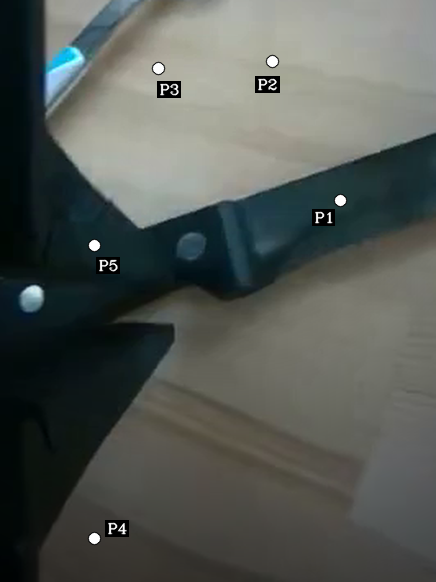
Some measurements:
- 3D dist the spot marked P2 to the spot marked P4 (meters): 0.118
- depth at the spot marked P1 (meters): 0.103
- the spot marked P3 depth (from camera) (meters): 0.130
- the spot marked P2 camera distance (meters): 0.120
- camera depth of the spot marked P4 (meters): 0.125
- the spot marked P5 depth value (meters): 0.072
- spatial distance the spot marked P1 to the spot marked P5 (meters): 0.053
